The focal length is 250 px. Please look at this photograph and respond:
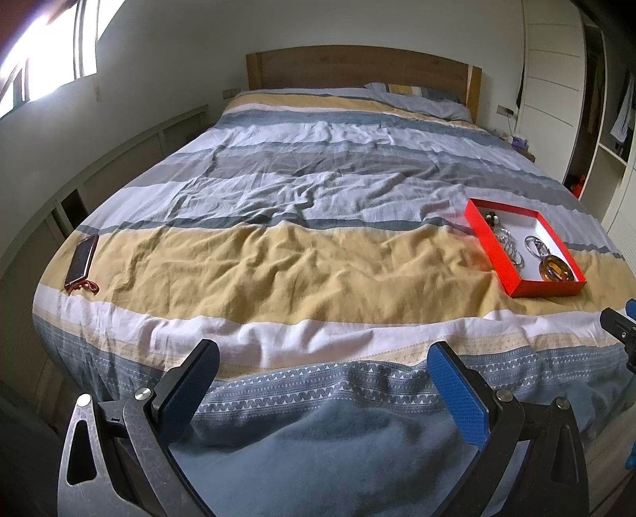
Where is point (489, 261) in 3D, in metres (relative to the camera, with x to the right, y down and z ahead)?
(0.253, -0.015, 0.314)

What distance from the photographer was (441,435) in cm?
15.5

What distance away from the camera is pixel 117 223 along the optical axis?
0.411 meters

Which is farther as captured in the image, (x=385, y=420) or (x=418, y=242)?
(x=418, y=242)

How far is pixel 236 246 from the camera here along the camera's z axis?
34.4 cm

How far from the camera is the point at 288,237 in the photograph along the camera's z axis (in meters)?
0.347

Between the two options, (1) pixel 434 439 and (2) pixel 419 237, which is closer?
(1) pixel 434 439

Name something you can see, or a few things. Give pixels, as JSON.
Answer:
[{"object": "window", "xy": [47, 75]}]

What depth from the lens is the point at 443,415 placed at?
6.74 inches

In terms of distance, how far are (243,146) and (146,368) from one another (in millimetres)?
722

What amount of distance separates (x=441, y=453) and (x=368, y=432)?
0.222 feet

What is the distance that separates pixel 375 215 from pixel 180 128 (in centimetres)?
186.0

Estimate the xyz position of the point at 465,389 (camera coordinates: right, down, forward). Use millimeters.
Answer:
(50, 42, 68)

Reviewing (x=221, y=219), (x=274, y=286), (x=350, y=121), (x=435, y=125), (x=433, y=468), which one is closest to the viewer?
(x=433, y=468)

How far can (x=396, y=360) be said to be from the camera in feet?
0.689

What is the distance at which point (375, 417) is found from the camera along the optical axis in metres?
0.164

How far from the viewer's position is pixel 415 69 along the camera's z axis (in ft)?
4.224

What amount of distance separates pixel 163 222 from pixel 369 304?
0.403m
